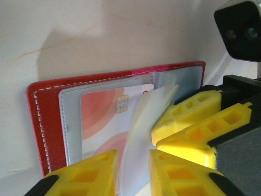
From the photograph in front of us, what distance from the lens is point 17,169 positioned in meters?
0.08

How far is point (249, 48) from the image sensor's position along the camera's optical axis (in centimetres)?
11.5

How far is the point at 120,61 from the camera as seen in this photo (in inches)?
3.92

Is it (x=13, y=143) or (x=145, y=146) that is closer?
(x=13, y=143)

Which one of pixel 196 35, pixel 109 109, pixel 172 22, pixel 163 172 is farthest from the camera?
pixel 196 35

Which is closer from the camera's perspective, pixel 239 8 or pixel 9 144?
pixel 9 144

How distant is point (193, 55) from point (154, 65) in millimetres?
53

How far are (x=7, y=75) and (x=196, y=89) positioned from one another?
0.16 metres

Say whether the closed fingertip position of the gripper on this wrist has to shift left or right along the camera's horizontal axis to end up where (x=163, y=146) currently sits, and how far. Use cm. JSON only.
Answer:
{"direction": "right", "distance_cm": 2.1}

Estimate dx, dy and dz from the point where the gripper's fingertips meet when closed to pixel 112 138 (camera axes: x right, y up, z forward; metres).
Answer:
(-0.013, 0.008, 0.013)

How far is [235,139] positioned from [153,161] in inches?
1.80

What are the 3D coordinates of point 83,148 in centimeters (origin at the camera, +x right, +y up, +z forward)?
(-2.8, -3.0, 9.4)

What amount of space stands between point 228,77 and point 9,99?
15.8cm

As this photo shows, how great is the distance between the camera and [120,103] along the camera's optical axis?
10.2cm

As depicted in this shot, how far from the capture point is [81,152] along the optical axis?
0.307 feet

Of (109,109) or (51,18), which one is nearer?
(51,18)

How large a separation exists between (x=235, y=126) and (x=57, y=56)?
0.334 feet

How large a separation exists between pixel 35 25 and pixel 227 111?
4.56 inches

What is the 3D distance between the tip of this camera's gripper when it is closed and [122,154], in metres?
0.03

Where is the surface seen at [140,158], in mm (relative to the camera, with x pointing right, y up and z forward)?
(8, -51, 134)

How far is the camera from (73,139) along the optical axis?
0.290 ft

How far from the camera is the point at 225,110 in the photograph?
0.10 m

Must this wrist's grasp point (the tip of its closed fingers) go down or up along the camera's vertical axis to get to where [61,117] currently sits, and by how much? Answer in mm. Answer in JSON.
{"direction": "up", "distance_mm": 25}

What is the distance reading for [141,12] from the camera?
99mm

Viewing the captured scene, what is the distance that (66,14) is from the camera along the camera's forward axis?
73 millimetres

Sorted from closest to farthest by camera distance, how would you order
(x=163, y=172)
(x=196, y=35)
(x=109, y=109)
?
(x=163, y=172)
(x=109, y=109)
(x=196, y=35)

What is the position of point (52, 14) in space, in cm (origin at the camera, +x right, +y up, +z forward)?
(-3.4, 3.6, 6.9)
